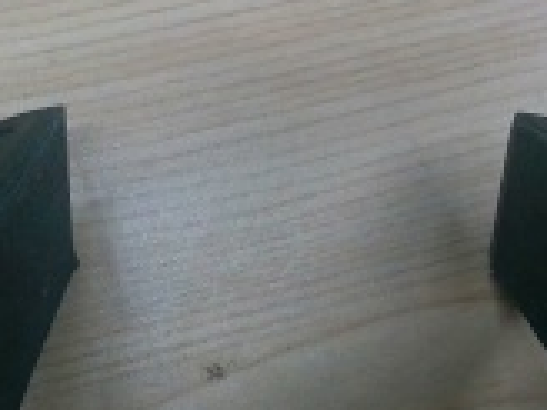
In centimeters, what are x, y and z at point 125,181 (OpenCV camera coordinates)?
(-2.3, -0.4, 11.3)

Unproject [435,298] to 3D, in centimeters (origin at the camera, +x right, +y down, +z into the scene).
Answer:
(2.3, 1.3, 10.9)

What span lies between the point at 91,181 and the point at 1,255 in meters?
0.042

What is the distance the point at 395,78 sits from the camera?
0.405 feet

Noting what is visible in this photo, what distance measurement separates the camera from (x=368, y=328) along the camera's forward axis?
0.350 ft

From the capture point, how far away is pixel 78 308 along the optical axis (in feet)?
0.343

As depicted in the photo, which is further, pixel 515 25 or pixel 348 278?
pixel 515 25

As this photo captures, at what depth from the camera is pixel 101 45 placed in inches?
4.80

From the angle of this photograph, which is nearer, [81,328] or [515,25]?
[81,328]

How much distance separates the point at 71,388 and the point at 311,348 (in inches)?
1.33

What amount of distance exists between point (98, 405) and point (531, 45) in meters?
0.093

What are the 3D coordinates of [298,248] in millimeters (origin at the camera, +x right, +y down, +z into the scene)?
(4, 6, 111)

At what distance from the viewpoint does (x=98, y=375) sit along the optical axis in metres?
0.101

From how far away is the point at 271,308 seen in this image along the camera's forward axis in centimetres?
10.7

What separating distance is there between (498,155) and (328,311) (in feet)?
0.127

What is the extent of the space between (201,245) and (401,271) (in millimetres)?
30

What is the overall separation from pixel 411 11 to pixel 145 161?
0.181ft

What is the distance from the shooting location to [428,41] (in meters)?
0.127

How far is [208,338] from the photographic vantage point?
0.105m

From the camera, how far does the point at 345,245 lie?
0.365 feet
